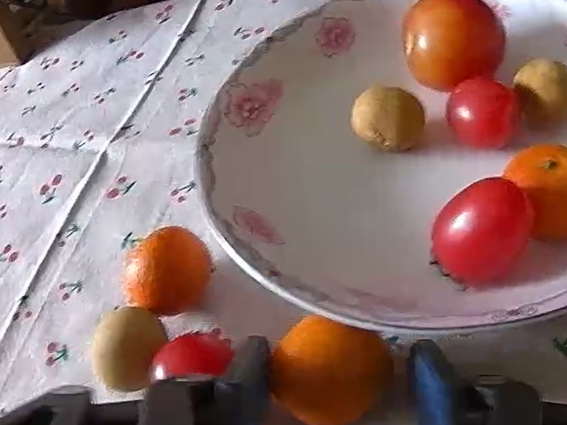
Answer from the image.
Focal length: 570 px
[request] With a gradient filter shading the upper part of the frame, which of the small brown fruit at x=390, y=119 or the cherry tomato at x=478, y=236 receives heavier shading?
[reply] the small brown fruit
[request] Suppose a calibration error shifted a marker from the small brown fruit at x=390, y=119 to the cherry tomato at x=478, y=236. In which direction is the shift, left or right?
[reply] right
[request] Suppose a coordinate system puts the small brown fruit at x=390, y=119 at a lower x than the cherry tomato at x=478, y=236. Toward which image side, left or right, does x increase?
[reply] right
